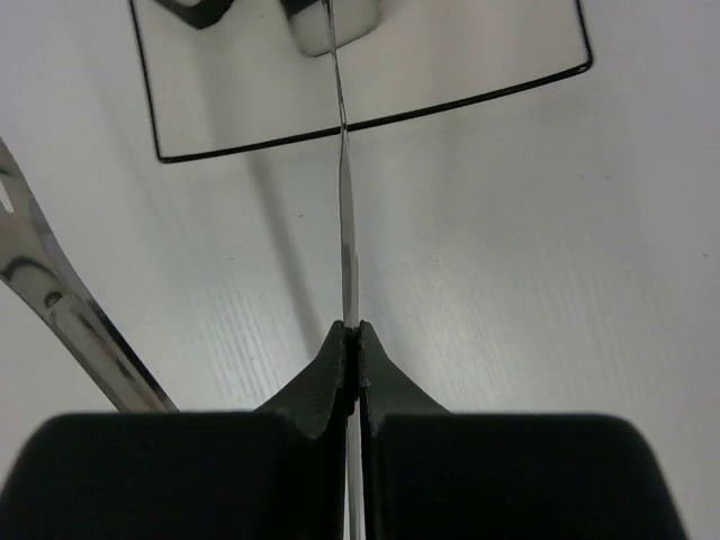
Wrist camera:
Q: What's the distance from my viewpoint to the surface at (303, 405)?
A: 8.1 cm.
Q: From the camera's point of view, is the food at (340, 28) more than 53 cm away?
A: No.
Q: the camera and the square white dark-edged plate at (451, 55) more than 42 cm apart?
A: No.
